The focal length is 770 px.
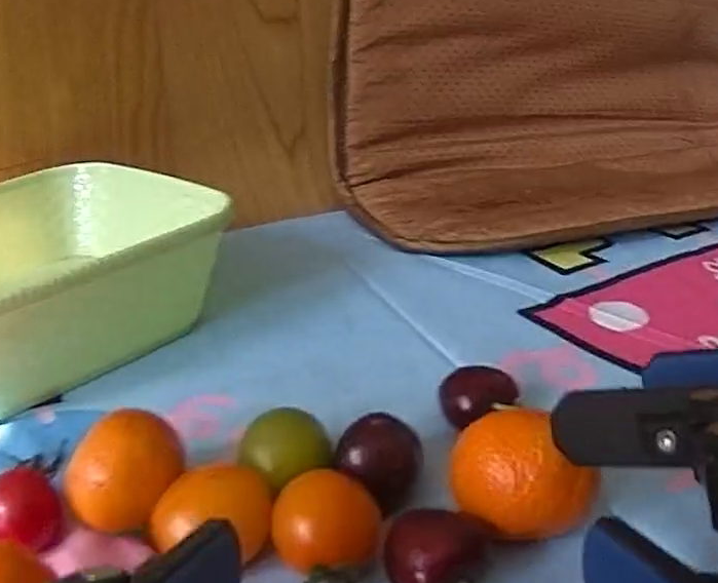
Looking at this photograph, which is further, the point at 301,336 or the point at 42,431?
the point at 301,336

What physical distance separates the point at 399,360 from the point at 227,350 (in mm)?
73

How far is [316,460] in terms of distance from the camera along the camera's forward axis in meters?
0.22

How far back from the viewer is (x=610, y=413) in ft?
0.55

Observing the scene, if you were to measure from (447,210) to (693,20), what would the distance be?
312mm

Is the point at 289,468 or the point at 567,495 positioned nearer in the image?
the point at 567,495

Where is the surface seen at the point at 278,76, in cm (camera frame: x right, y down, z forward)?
(-5.2, -13.8, 47.7)

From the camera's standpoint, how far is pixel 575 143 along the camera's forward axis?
0.54m

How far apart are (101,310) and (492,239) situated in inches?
7.95

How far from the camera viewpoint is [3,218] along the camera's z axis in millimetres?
398

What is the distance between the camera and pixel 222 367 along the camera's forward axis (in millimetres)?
305

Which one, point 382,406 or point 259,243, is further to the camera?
point 259,243

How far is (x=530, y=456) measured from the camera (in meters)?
0.19

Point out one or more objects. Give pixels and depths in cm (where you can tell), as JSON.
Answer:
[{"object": "empty green basket", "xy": [25, 287]}, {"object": "red cherry", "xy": [430, 559], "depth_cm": 18.0}, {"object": "green tomato", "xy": [287, 447], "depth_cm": 21.6}, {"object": "mandarin", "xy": [523, 488], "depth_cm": 18.7}]

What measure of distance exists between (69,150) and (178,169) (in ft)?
0.23

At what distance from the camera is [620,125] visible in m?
0.56

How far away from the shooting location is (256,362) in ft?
1.00

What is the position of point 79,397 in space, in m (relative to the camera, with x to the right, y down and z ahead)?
(-0.112, 0.040, 0.289)
